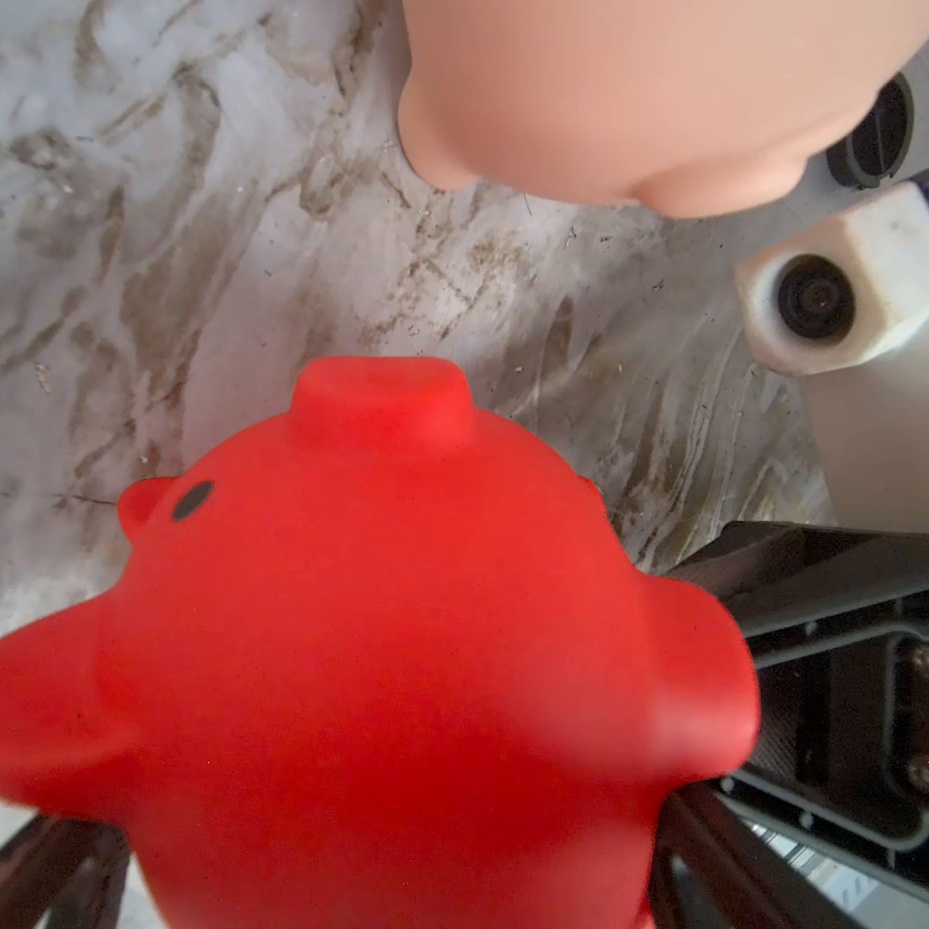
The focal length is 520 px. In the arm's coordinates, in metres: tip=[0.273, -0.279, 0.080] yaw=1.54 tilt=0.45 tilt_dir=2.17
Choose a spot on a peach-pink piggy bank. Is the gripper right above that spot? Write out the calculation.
Peach-pink piggy bank: at (667, 104)
Where the gripper would land: (306, 614)
Offset right in the image ≈ 0.044 m
Offset up in the image ≈ 0.105 m
Image right, in the arm's axes = (cos(yaw), sin(yaw)) = (cos(1.54), sin(1.54)) = (0.031, 1.000)
Image up, in the arm's axes = (-sin(yaw), cos(yaw)) = (-1.000, 0.031)
Move = offset right · image right + offset up · image up = 0.044 · (0.031, 1.000) + 0.105 · (-1.000, 0.031) = (-0.104, 0.047) m
New position = tip + move = (0.273, -0.279) + (-0.104, 0.047) = (0.169, -0.232) m
Distance to move = √((-0.104)² + 0.047²) = 0.114 m
Lined up (within 0.02 m)? 0.114 ≥ 0.02, so no
